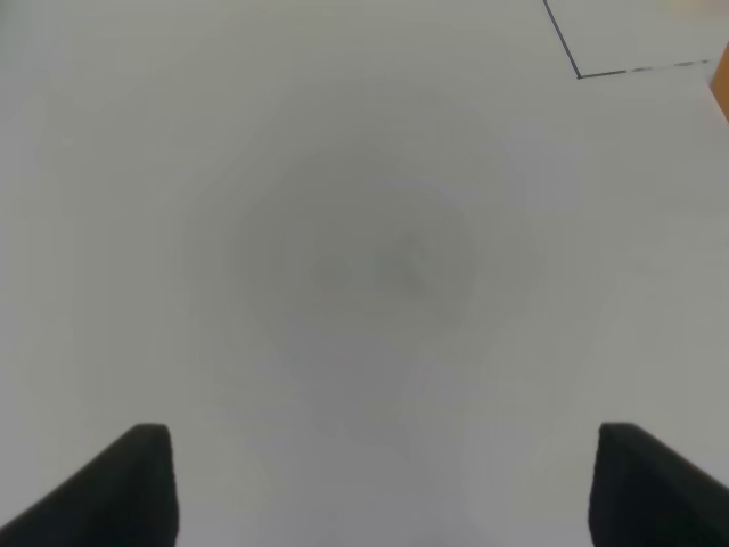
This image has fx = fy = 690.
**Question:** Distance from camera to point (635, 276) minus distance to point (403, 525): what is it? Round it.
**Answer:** 5 cm

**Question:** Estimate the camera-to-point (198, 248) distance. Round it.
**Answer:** 29 cm

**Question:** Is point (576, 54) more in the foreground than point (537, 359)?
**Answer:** no

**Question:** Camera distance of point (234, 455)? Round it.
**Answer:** 24 cm

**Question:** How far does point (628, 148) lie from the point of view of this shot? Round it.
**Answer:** 31 cm

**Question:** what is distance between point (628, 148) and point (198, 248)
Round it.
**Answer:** 19 cm

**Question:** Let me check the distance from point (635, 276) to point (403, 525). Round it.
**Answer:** 13 cm

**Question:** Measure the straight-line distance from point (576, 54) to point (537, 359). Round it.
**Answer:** 17 cm

